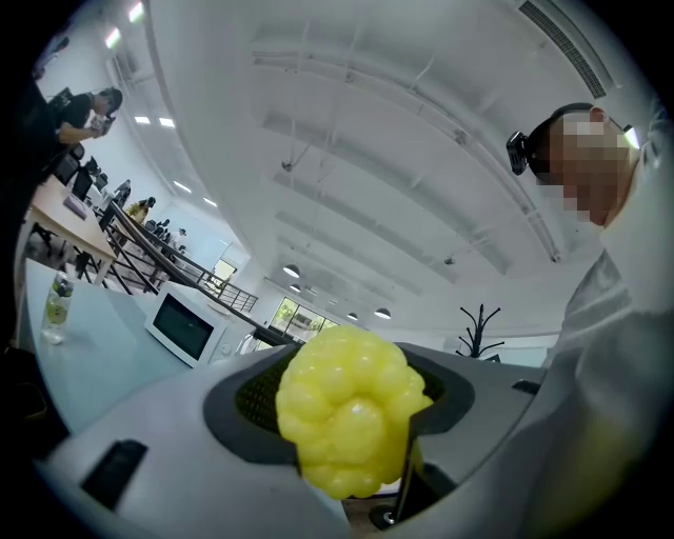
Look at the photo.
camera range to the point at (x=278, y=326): 706.5 centimeters
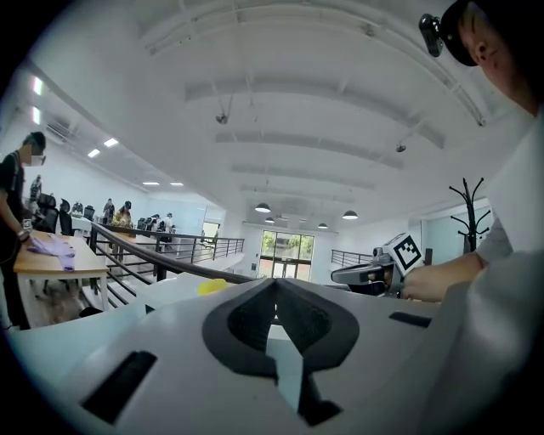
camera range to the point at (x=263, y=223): 761.8 centimeters
